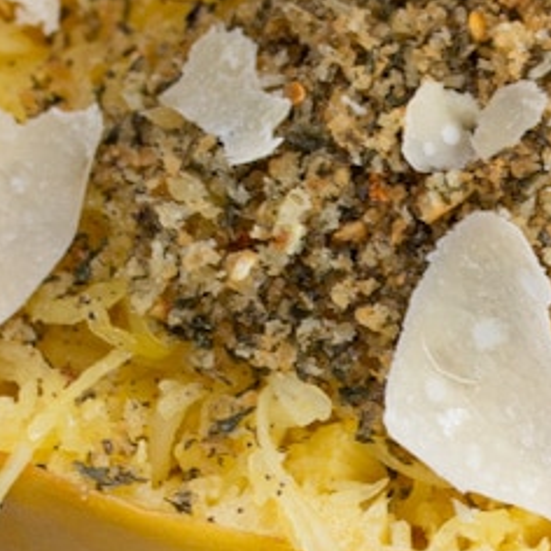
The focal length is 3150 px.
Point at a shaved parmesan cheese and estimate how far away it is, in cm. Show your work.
Pixel: (491, 377)
Edges: (454, 227), (535, 514)
Span in the image = √((535 − 454)² + (514 − 227)²) = 298 px
Physical span ≈ 4.1 cm
Depth = focal length × physical span ÷ span in the image = 3150 × 4.1 ÷ 298 = 43.3 cm
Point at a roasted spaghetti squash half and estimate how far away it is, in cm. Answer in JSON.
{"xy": [526, 234], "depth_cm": 44.5}
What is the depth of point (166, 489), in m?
0.439
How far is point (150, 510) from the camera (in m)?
0.436
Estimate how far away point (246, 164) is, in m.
0.451
